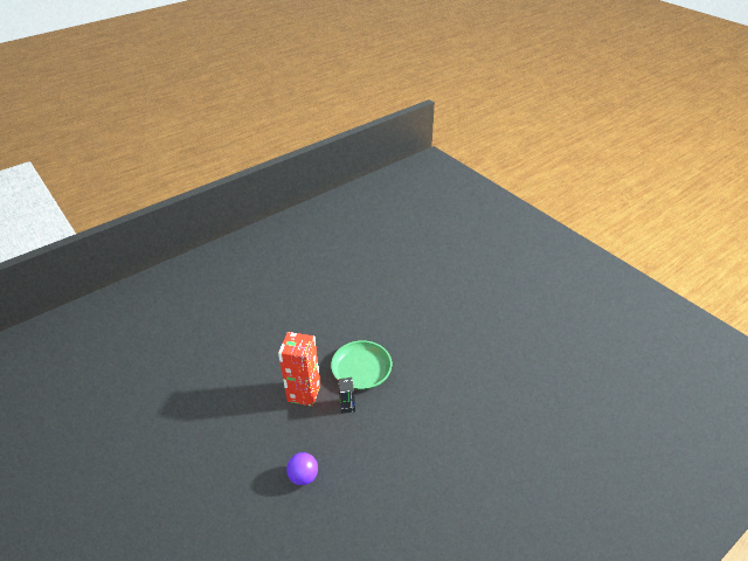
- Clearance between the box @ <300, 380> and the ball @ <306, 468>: 9.4 centimetres
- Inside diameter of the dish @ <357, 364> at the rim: 9.1 centimetres
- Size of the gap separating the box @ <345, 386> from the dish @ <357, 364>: 0.8 centimetres
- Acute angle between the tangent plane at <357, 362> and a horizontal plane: 0°
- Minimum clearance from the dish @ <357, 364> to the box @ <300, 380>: 2.3 centimetres
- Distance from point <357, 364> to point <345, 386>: 9.6 centimetres
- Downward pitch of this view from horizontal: 43°
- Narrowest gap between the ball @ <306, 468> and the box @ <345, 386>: 9.1 centimetres
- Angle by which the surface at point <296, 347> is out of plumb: 90°
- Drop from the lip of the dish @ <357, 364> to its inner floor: 1.2 centimetres
